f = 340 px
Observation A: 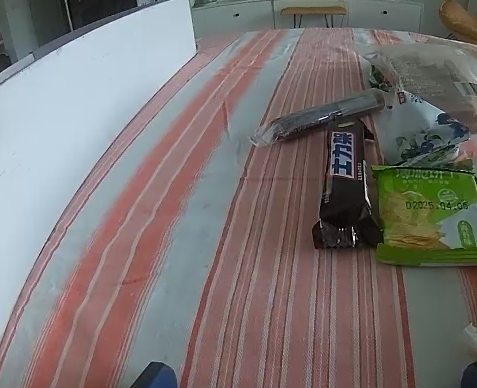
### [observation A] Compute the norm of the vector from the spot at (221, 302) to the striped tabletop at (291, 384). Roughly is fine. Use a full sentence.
The striped tabletop at (291, 384) lies at a distance from the spot at (221, 302) of about 46 millimetres.

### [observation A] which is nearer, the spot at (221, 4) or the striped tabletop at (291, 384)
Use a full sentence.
Weighing the spot at (221, 4) against the striped tabletop at (291, 384) for camera distance, the nearer is the striped tabletop at (291, 384).

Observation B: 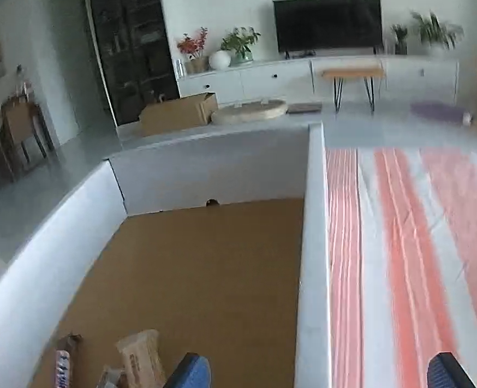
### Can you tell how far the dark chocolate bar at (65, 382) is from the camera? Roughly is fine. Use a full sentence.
Seen from the camera, the dark chocolate bar at (65, 382) lies at a depth of 248 millimetres.

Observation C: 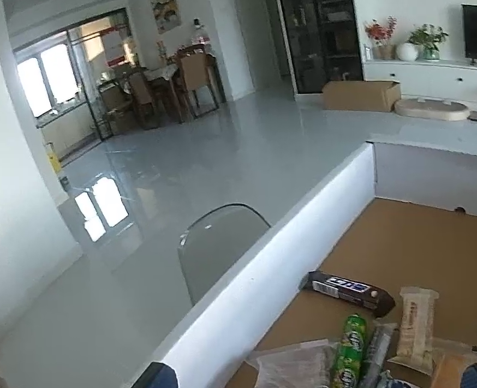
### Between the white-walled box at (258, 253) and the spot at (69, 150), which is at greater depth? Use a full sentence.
Of the white-walled box at (258, 253) and the spot at (69, 150), the more remote from the camera is the spot at (69, 150).

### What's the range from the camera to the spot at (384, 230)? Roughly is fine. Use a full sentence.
The camera sees the spot at (384, 230) at a depth of 438 millimetres.

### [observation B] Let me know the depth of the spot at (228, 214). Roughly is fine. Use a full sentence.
The camera sees the spot at (228, 214) at a depth of 441 millimetres.

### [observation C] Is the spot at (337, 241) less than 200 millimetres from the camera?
no

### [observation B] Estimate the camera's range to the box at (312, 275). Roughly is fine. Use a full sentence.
The box at (312, 275) is at a depth of 177 millimetres.

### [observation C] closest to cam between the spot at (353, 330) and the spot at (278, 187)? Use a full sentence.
The nearer to the camera, of the spot at (353, 330) and the spot at (278, 187), is the spot at (353, 330).

